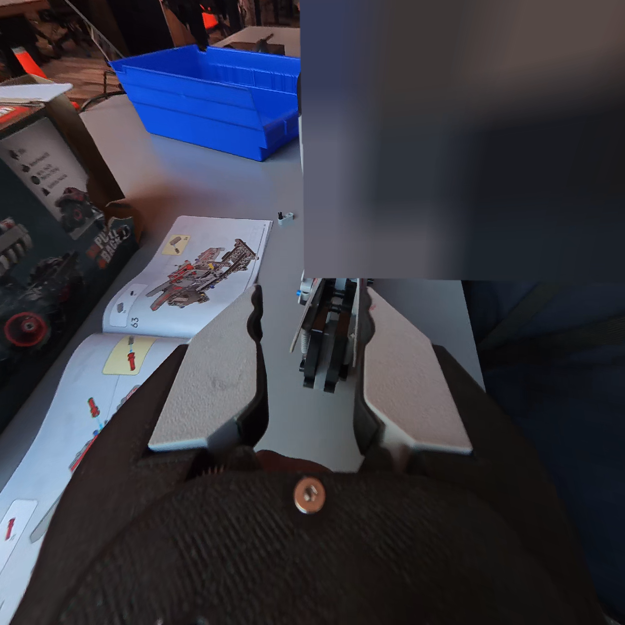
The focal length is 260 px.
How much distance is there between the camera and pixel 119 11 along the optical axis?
7.802 ft

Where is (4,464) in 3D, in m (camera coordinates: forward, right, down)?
(0.183, -0.215, 0.106)

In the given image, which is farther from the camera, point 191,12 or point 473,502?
point 191,12

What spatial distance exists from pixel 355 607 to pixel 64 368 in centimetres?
29.0

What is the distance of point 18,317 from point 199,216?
0.222 m

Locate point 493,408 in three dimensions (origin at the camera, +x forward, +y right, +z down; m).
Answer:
(0.070, 0.048, 0.026)

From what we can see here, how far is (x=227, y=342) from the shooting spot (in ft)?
0.303

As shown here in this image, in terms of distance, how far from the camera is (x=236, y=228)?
345 millimetres

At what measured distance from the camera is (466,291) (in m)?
0.306

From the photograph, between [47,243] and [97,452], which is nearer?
[97,452]

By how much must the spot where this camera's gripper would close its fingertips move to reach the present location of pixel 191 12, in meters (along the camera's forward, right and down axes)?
(2.578, -1.262, -3.109)

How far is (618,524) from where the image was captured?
16.7cm

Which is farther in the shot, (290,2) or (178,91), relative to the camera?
(290,2)

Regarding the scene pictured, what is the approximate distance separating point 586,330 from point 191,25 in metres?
4.329

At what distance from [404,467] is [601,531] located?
22.3 cm

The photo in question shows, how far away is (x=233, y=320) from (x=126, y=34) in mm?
3943

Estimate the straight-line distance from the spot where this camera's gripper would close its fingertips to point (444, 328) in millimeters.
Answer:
172

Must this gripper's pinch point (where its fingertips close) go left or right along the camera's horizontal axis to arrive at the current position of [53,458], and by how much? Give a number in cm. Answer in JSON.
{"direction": "left", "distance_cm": 18.0}

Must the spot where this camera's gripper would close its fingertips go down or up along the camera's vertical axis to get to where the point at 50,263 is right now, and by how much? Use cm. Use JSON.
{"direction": "up", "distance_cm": 2.6}

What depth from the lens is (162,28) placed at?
8.157ft

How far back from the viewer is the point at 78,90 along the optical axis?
2.777 meters

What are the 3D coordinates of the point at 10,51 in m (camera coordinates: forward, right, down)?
(1.295, -1.491, -1.290)

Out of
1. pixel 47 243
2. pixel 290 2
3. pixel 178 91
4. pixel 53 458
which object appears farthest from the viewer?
pixel 290 2

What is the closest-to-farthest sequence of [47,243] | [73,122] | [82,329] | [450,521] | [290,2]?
[450,521] < [47,243] < [82,329] < [73,122] < [290,2]

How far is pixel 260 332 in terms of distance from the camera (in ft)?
0.390

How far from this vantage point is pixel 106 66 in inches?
127.94

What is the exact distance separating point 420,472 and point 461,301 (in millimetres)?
261
